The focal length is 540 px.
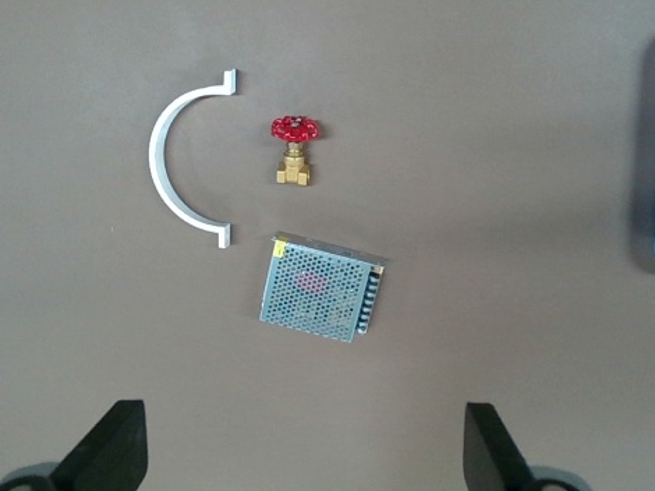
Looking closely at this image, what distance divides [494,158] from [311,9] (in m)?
0.256

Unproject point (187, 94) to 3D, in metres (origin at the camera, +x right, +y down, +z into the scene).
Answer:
(-0.154, -0.167, 0.591)

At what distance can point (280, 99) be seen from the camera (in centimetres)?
59.9

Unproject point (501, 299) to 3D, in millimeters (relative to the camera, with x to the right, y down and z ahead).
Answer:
(204, 63, 633)

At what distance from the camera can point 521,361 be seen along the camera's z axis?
650 millimetres

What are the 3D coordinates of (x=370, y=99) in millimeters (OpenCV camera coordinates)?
(47, -160, 589)

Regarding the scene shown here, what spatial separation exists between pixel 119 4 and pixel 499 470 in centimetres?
62.7

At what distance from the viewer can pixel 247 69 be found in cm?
59.3

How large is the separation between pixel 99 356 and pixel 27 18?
41.4 centimetres

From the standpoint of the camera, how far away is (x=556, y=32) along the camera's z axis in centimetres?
55.1

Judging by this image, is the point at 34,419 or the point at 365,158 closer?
the point at 365,158

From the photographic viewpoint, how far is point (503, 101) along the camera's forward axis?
0.574 meters

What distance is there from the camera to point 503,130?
1.910 feet

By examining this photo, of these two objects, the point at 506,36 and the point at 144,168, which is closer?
the point at 506,36

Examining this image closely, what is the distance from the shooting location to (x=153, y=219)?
25.60 inches

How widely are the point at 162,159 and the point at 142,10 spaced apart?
0.164 metres

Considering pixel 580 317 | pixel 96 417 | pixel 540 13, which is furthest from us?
pixel 96 417

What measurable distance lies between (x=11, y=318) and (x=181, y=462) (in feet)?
0.955

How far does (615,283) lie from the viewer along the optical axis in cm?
61.4

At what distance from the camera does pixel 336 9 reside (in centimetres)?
56.7

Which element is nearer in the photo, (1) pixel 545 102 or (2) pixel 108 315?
(1) pixel 545 102

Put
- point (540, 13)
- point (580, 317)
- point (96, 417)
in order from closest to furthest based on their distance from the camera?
1. point (540, 13)
2. point (580, 317)
3. point (96, 417)

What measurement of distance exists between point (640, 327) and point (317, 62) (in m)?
0.481
